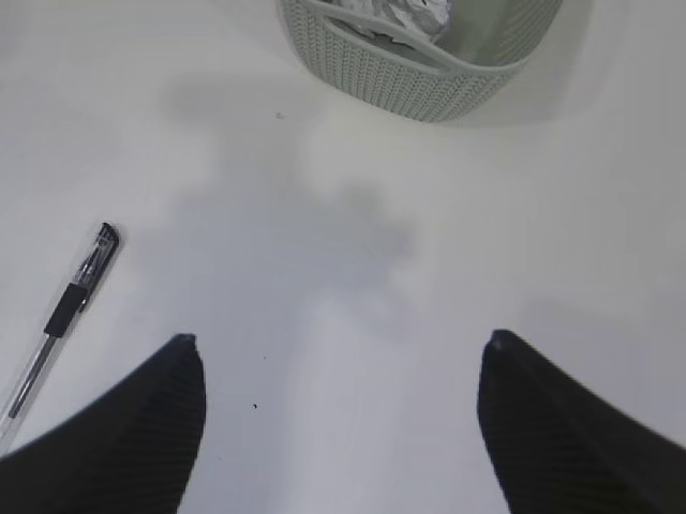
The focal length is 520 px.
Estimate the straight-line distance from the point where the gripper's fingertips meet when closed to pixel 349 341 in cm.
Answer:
19.4

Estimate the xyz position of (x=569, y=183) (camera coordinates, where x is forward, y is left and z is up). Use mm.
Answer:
(348, -148, 35)

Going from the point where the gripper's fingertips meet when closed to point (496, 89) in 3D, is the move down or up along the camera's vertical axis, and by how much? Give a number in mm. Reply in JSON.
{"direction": "up", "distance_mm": 106}

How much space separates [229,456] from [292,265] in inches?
4.42

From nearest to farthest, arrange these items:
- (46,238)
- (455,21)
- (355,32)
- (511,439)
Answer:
(511,439)
(355,32)
(46,238)
(455,21)

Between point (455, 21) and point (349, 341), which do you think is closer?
point (349, 341)

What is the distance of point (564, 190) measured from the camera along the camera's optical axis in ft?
1.138

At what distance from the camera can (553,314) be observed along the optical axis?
1.070ft

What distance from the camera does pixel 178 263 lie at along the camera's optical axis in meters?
0.314

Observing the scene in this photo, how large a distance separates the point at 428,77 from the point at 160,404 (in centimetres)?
22.8

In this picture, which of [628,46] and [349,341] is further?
[628,46]

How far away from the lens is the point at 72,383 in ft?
0.962

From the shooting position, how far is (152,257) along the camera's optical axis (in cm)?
31.4

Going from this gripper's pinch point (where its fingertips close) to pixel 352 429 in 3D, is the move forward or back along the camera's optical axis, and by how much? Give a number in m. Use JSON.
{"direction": "forward", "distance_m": 0.179}

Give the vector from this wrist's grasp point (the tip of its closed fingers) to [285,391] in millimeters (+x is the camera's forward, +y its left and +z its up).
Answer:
(181, 33, -63)

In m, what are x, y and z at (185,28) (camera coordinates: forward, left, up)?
(0.351, 0.106, 0.138)

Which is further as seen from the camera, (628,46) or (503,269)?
(628,46)

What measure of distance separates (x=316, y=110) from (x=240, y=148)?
0.183 ft

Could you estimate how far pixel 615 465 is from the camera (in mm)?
68

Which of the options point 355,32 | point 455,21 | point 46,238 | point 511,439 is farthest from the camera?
point 455,21

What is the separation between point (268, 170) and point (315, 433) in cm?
16.0

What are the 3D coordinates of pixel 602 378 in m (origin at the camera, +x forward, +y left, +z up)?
(0.319, -0.155, -0.085)

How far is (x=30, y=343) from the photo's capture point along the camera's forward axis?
0.972ft

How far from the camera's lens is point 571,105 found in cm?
36.2

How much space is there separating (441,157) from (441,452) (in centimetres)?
18.0

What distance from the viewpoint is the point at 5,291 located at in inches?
11.88

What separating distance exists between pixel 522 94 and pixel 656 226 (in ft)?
0.403
